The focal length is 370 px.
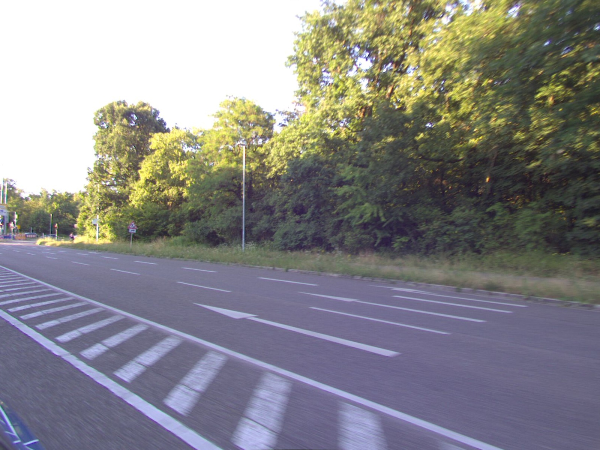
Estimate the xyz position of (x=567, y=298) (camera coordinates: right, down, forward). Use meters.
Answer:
(7.12, 1.90, 10.03)

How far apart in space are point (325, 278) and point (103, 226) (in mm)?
45630

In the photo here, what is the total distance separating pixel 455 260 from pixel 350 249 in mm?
6632

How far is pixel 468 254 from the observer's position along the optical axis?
18.0m

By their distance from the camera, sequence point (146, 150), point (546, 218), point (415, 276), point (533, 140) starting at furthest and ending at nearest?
point (146, 150)
point (533, 140)
point (546, 218)
point (415, 276)

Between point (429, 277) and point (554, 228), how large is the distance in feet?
23.6

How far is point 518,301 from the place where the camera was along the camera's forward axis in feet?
35.6

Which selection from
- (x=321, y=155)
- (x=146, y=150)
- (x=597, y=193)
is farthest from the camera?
(x=146, y=150)

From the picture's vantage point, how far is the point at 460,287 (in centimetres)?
1230

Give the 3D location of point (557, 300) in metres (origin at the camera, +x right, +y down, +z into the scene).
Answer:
(6.97, 1.98, 10.20)

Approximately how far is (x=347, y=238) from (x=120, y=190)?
44849mm

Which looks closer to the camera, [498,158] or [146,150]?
[498,158]

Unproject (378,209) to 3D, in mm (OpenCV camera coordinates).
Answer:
(4176, -816, 20076)

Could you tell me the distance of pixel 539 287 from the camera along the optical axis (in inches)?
425

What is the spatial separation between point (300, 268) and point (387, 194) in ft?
22.7

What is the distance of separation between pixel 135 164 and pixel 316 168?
3897 centimetres

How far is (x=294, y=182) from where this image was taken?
2428 cm

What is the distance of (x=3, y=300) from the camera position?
7947 mm

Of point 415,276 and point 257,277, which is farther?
point 257,277

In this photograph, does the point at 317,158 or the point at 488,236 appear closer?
the point at 488,236

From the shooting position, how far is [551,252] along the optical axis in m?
16.3

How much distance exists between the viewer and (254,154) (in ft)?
119

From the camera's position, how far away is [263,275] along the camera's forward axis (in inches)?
651
